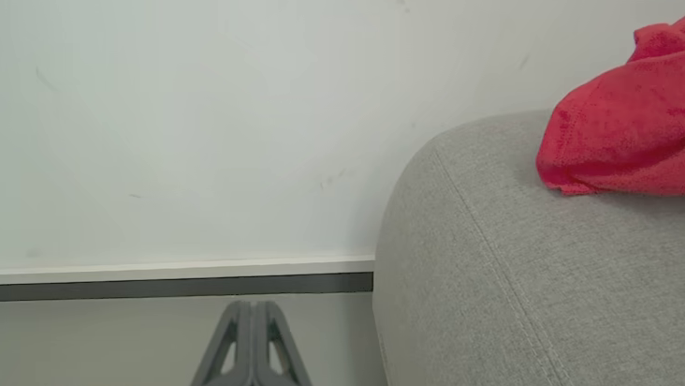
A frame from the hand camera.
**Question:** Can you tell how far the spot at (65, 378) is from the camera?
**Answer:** 56.7 cm

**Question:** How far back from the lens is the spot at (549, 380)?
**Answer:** 23.2 cm

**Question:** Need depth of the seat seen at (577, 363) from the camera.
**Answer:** 23.3 cm

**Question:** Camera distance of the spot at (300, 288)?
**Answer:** 74.5 cm

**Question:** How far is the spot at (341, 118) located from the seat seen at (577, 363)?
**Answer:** 44.6 cm

